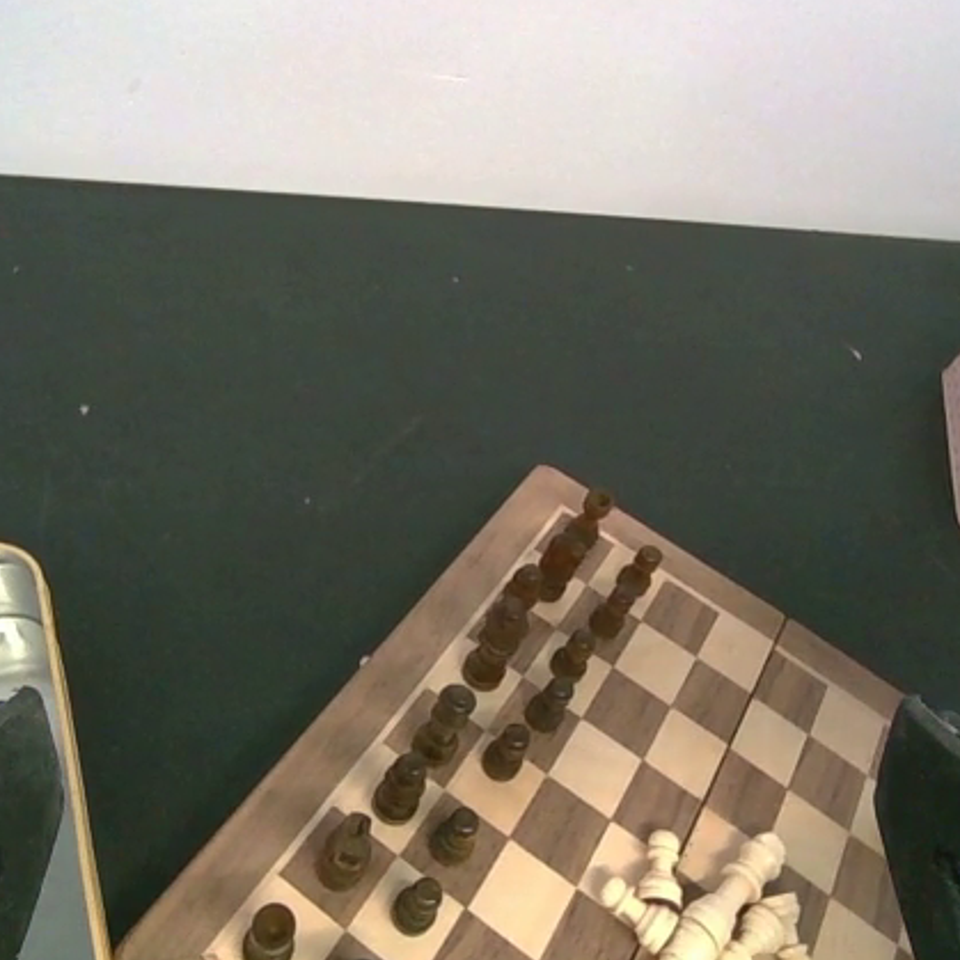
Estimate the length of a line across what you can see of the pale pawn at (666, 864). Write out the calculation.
Actual size ~ 2.6 cm
Edges: (657, 902), (674, 836)
Size in the image = sqrt((674 - 657)**2 + (902 - 836)**2) = 68 px
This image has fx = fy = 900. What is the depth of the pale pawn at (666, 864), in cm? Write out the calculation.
Depth = focal length * actual size / size in the image = 900 * 2.6 / 68 = 34.4 cm
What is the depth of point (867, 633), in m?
0.477
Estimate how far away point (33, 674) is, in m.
0.354
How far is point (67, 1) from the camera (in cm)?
51.3
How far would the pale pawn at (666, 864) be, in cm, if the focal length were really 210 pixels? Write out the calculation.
Depth = focal length * actual size / size in the image = 210 * 2.6 / 68 = 8.0 cm
